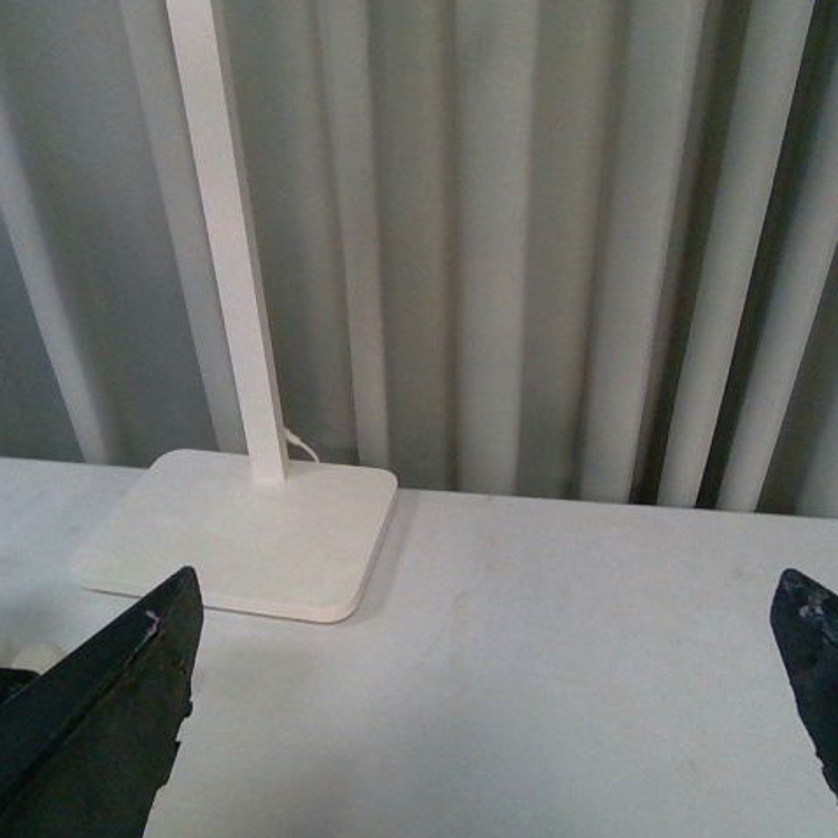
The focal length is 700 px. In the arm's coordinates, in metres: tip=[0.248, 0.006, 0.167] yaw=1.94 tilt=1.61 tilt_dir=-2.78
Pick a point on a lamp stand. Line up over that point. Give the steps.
Lamp stand: pixel (242, 535)
Where the gripper would land: below the picture
Gap right in the picture ≈ -0.144 m
Gap up in the picture ≈ 0.344 m
Picture right, in the arm's axes = (cos(yaw), sin(yaw)) = (cos(1.94), sin(1.94)) = (-0.361, 0.933)
Picture up, in the arm's axes = (-sin(yaw), cos(yaw)) = (-0.933, -0.361)
Move = gap right * picture right + gap up * picture up = -0.144 * (-0.361, 0.933) + 0.344 * (-0.933, -0.361) = (-0.269, -0.259) m
New position = tip + move = (0.248, 0.006) + (-0.269, -0.259) = (-0.021, -0.253) m
Length of the move = sqrt((-0.269)^2 + (-0.259)^2) = 0.373 m
Lined up before moving (within 0.02 m)? 0.373 >= 0.02, so no
